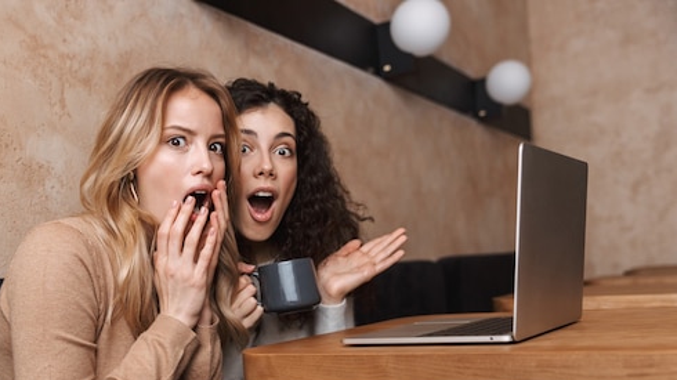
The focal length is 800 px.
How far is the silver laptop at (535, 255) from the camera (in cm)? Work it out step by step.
Endpoints: (559, 152), (382, 345)
Actual span ≈ 37.3 cm
Apparent span = √((559 - 382)² + (345 - 152)²) = 262 px
Depth = focal length · actual span / apparent span = 800 · 37.3 / 262 = 113.9 cm
